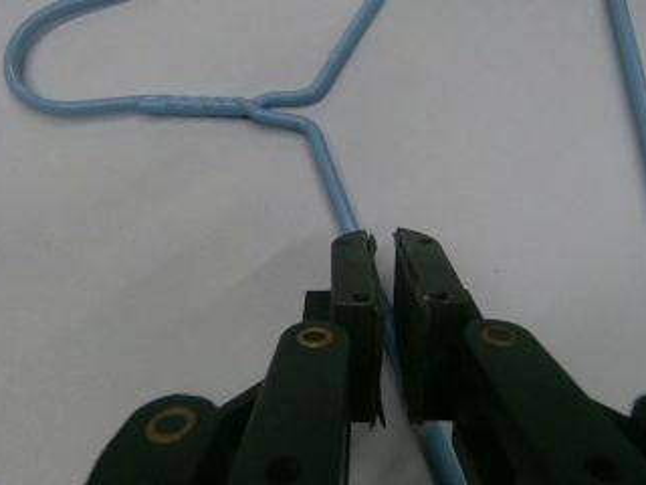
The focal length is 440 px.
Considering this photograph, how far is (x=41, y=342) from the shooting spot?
11.2cm

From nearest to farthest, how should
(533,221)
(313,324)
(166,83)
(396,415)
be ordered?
(313,324) → (396,415) → (533,221) → (166,83)

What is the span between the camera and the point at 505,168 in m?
0.12

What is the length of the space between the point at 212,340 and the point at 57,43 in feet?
0.38

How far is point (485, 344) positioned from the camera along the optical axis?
0.07 m

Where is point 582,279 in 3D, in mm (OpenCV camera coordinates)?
(68, 10, 113)

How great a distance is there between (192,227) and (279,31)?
0.243 ft

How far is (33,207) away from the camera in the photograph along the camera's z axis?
126mm

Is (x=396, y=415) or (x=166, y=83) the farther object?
(x=166, y=83)

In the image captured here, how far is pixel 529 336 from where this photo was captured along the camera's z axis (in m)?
0.07

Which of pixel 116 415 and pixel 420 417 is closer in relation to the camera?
pixel 420 417

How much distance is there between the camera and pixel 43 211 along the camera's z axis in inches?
4.95

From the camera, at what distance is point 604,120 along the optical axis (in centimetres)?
13.0

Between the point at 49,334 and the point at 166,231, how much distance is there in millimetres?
38

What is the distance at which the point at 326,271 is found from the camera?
11.6 centimetres

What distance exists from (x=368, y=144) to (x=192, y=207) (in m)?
0.05

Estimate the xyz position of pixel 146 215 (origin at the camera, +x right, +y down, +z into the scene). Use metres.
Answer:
(-0.049, -0.008, 0.124)

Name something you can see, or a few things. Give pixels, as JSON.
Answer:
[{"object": "hanger", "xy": [334, 182]}]
